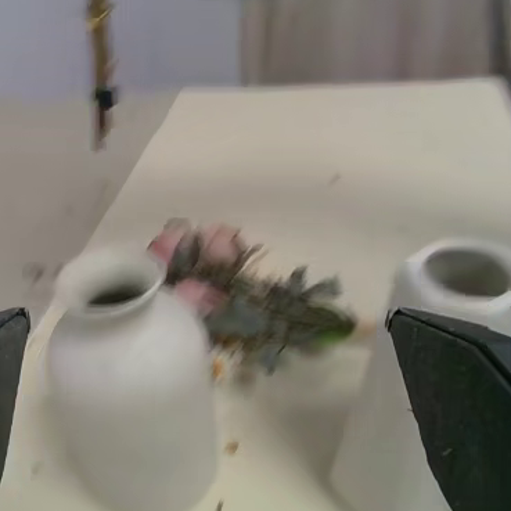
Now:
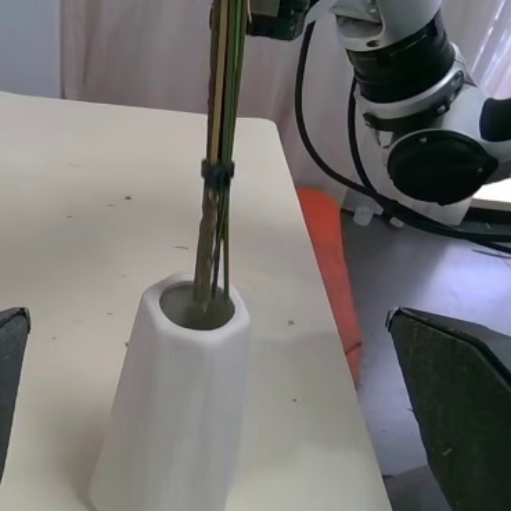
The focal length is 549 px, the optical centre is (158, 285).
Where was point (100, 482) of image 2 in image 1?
[346, 466]
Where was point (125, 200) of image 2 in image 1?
[335, 180]
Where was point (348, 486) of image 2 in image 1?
out of view
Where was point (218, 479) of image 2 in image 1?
hidden
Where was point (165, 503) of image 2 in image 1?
[425, 491]
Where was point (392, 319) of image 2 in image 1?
on the gripper
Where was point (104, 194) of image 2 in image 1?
[311, 176]
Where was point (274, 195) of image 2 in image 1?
[509, 161]
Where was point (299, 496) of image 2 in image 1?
out of view
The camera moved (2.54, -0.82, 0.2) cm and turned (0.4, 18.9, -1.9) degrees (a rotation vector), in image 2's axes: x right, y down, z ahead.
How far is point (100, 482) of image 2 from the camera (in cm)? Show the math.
Match in image 1: (346, 466)
Lens distortion: small
With the camera's turn undone = (346, 466) rotated by (-0.4, -18.9, 1.9) degrees = (153, 464)
Disparity in x = 153 - 100 = 53 px
Pixels from centre = 153 - 158 = -5 px
Depth = (focal length × move right - pixels from centre × move ahead) / disparity = (549 × 2.54 - (-5) × 0.2) / 53 = (1394.46 - (-1)) / 53 = 1395.46 / 53 = 26.3 cm
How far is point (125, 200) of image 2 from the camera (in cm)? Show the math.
Match in image 1: (335, 180)
Lens distortion: small
With the camera's turn undone = (335, 180) rotated by (-0.4, -18.9, 1.9) degrees = (151, 192)
Disparity in x = 151 - 125 = 26 px
Pixels from centre = 151 - 158 = -7 px
Depth = (focal length × move right - pixels from centre × move ahead) / disparity = (549 × 2.54 - (-7) × 0.2) / 26 = (1394.46 - (-1.4)) / 26 = 1395.86 / 26 = 53.7 cm
